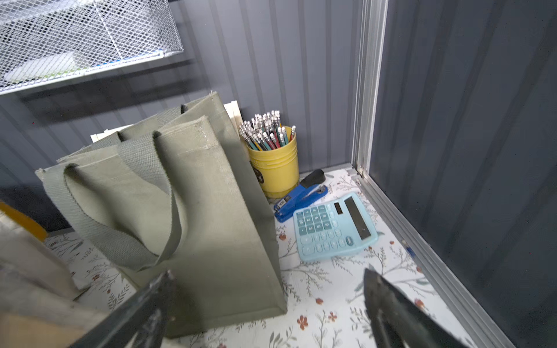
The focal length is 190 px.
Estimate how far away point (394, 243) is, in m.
0.37
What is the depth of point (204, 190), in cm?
22.1
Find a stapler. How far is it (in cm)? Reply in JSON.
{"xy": [308, 191], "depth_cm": 46.8}
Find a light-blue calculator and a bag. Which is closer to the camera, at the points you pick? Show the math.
Light-blue calculator: pixel (333, 226), depth ≈ 39.9 cm
Bag: pixel (159, 193), depth ≈ 22.2 cm
Compare the depths: 22.2 < 39.9
Closer to the camera: bag
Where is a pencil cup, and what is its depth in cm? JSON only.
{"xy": [275, 163], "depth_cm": 42.1}
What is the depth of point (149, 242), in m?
0.26
